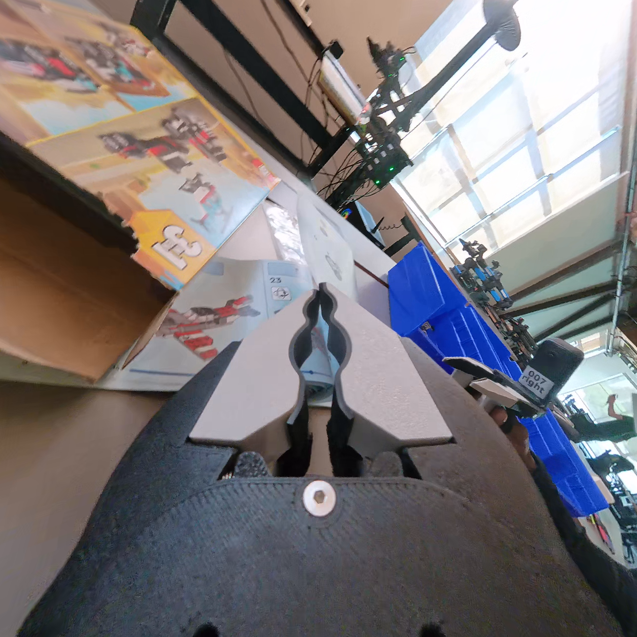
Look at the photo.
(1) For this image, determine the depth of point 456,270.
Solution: 2358 mm
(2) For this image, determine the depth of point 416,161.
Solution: 2786 mm
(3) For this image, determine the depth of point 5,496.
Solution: 98 mm
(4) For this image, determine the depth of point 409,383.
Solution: 79 mm
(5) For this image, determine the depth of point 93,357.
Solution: 132 mm
